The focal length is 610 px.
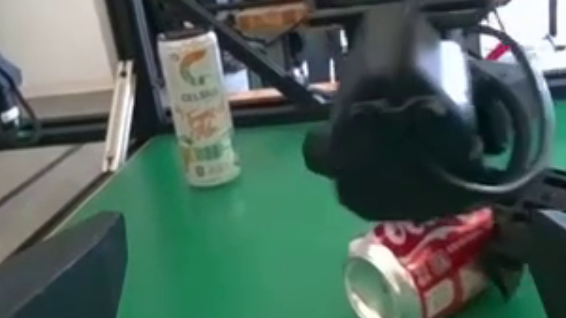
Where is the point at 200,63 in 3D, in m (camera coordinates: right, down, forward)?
(-0.081, -0.094, 0.599)

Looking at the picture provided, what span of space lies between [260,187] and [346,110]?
406 mm

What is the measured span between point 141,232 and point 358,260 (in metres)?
0.277

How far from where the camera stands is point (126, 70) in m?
0.749

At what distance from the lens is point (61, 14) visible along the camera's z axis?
4.146 metres

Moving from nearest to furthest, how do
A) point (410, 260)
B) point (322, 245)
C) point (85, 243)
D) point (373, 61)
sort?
1. point (85, 243)
2. point (373, 61)
3. point (410, 260)
4. point (322, 245)

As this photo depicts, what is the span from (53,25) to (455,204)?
14.304 ft

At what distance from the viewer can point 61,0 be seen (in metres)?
4.118

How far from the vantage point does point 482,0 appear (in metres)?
0.246

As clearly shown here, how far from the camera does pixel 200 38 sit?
0.595 m

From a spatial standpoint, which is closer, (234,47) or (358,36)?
(358,36)

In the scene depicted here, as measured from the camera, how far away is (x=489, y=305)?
38.6 centimetres

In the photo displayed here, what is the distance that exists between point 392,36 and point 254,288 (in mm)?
275

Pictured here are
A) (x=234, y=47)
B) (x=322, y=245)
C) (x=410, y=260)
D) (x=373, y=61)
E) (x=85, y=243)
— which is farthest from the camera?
(x=234, y=47)

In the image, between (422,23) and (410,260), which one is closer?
(422,23)

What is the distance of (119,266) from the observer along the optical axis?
10.3 centimetres

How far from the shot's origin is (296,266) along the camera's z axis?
18.55 inches

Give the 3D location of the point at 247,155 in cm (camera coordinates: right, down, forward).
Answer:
(-4.2, -0.5, 71.5)

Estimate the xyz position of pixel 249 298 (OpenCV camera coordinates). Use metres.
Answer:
(-0.024, 0.100, 0.442)

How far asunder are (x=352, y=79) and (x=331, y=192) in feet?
1.216

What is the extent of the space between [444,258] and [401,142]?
0.417ft

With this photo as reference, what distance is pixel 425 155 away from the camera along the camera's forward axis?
0.233m

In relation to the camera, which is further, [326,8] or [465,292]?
[465,292]
